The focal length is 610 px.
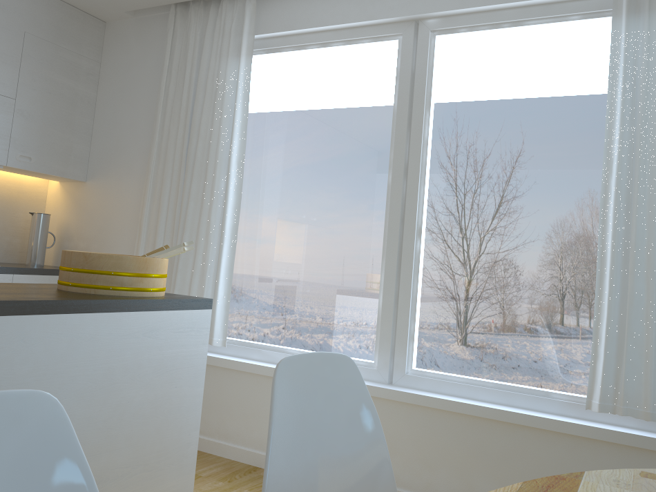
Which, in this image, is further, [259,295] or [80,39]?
[80,39]

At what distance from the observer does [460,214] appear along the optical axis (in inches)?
121

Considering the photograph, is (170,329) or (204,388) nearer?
(170,329)

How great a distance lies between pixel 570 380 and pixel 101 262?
2.06 meters

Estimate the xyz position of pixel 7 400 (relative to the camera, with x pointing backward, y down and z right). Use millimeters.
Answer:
(-855, 213, -442)

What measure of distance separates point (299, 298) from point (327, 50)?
1438mm

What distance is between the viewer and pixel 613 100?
266 centimetres

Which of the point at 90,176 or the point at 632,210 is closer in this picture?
the point at 632,210

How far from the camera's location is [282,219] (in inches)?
140

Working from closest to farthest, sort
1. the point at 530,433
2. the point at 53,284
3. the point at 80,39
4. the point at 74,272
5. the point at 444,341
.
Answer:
1. the point at 74,272
2. the point at 53,284
3. the point at 530,433
4. the point at 444,341
5. the point at 80,39

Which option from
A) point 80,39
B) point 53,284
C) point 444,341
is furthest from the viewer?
point 80,39

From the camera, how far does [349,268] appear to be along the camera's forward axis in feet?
10.9

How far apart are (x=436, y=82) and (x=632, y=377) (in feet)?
5.47

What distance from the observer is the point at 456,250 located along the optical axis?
10.0 ft

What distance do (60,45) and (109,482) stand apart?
3053 mm

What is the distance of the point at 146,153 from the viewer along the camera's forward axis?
396 cm

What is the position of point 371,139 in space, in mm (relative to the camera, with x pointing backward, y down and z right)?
(-3319, -586, 240)

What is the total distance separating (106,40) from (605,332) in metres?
3.66

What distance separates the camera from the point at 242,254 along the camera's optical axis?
3661mm

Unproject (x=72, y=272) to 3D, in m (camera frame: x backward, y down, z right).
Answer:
(-2.09, 0.09, -0.87)

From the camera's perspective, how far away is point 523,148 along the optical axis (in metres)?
2.94

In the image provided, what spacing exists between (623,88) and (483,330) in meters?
1.26

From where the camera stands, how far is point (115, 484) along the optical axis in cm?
198
